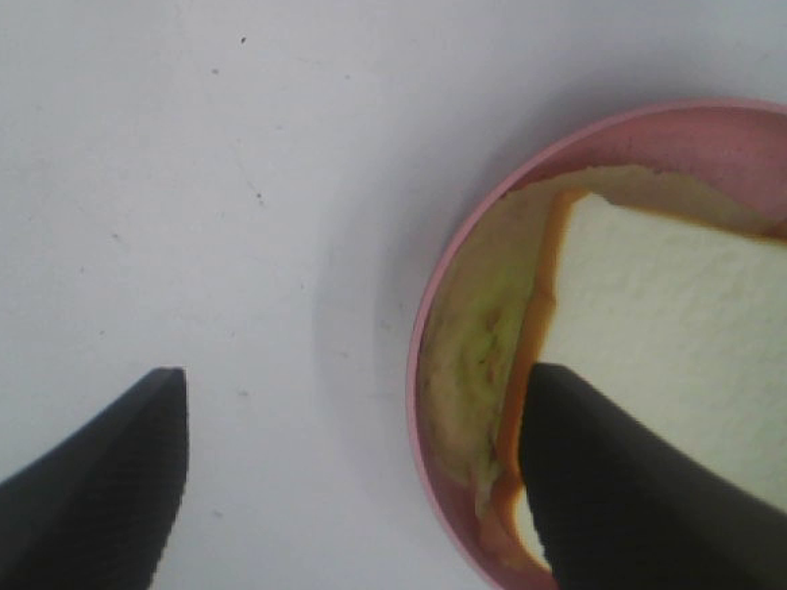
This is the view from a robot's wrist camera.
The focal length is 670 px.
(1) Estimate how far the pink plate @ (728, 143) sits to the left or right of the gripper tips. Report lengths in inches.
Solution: The arm's lateral step to align the jaws with the pink plate @ (728, 143) is 5.3 inches to the right.
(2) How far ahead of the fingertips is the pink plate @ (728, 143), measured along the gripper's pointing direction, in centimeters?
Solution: The fingertips would draw level with the pink plate @ (728, 143) after a forward move of 13.3 centimeters.
